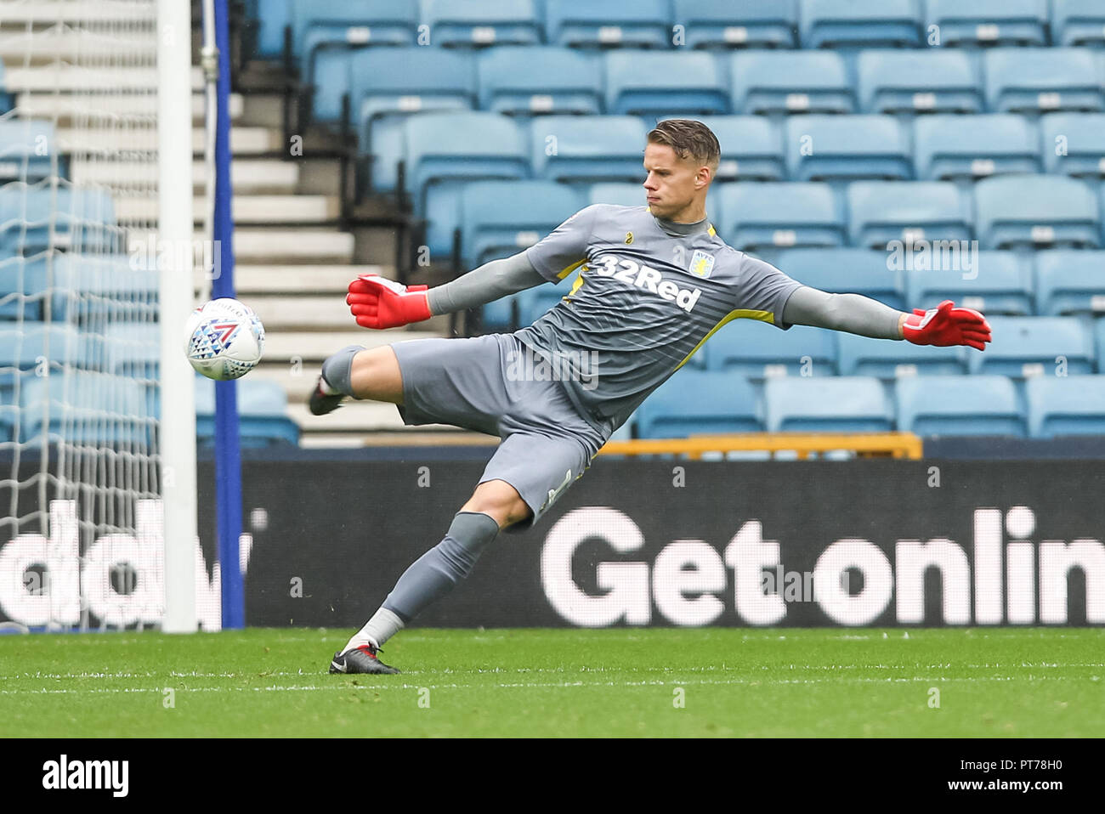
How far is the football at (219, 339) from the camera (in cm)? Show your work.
Endpoints: (224, 297), (224, 381)
Physical span ≈ 28.6 cm
Apparent span = 381 − 297 = 84 px
Focal length ≈ 1640 px
Depth = focal length × physical span ÷ apparent span = 1640 × 28.6 ÷ 84 = 558.4 cm
